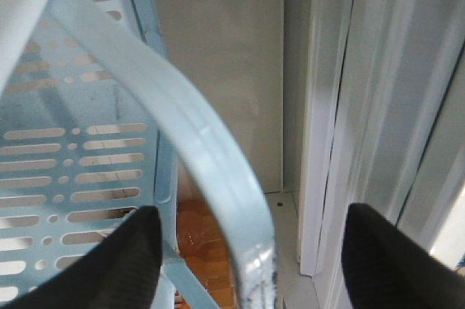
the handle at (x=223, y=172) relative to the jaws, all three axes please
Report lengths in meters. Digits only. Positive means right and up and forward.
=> [-0.007, 0.030, -0.020]
